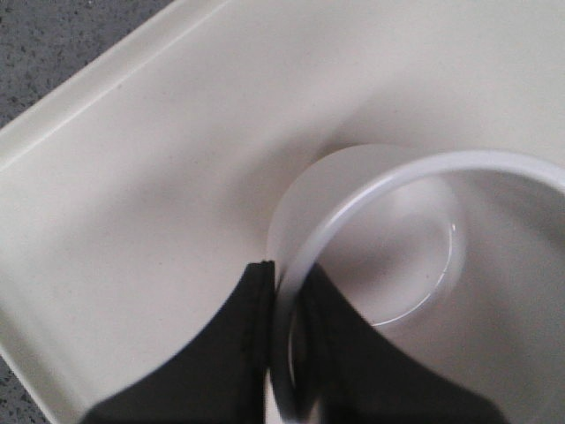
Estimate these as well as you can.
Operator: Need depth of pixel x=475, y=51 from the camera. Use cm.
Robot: 20.1 cm
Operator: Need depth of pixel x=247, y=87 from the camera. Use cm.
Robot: 20.0 cm
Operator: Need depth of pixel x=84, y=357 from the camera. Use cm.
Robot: 19.4 cm
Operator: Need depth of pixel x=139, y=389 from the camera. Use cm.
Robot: 6.3 cm
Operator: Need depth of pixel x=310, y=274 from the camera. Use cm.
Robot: 10.7 cm
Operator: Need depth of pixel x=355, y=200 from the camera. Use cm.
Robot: 9.7 cm
